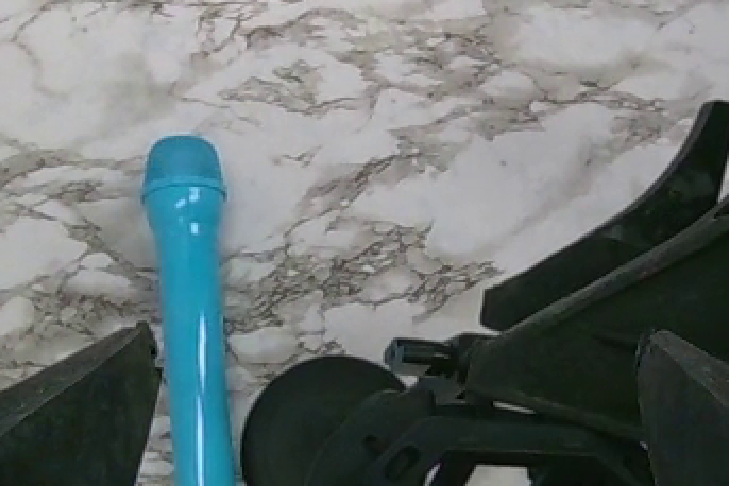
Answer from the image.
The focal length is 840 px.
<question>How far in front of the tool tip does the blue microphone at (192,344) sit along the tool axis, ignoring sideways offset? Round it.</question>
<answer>roughly 17 centimetres</answer>
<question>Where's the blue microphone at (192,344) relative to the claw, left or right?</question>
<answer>left</answer>
